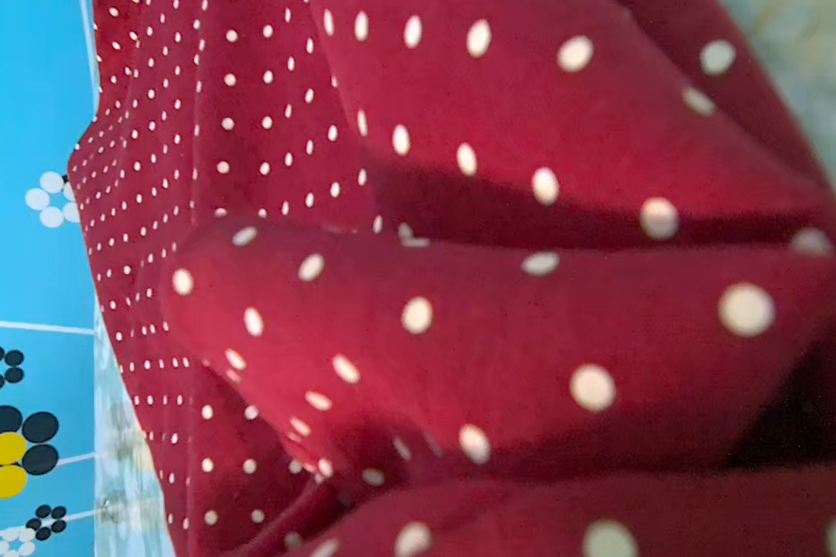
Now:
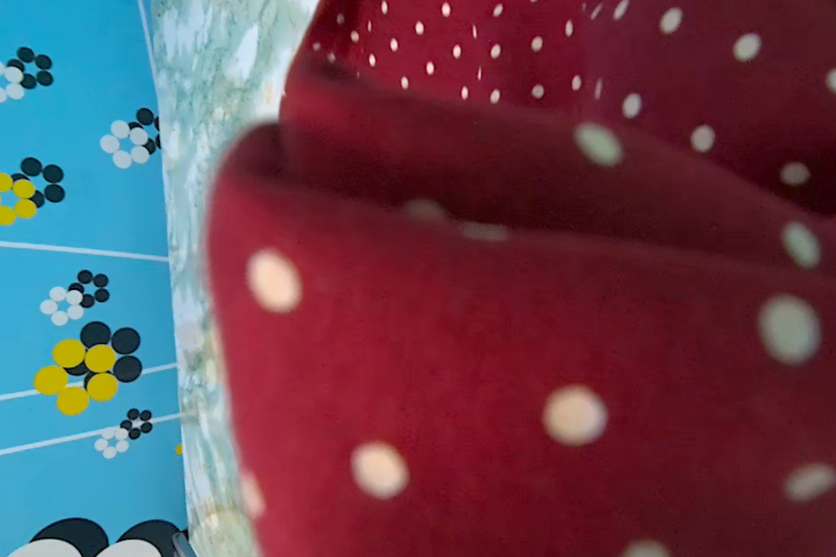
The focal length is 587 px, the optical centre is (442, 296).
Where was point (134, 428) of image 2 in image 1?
[43, 527]
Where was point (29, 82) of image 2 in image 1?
out of view
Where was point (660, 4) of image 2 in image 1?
out of view
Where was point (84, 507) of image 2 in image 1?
out of view
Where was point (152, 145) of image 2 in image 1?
hidden
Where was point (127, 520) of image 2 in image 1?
out of view
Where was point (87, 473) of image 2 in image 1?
out of view
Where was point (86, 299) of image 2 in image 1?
out of view
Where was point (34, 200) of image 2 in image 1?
out of view
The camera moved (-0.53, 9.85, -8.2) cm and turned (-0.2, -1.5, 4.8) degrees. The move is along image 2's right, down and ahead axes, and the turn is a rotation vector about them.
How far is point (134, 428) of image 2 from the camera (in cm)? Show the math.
In image 1: (43, 527)
Lens distortion: small, but non-square pixels can throw off triangulation
Depth by eye ≈ 65.6 cm
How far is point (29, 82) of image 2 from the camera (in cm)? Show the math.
In image 1: out of view, so can't triangulate
Depth by eye ≈ 57.8 cm
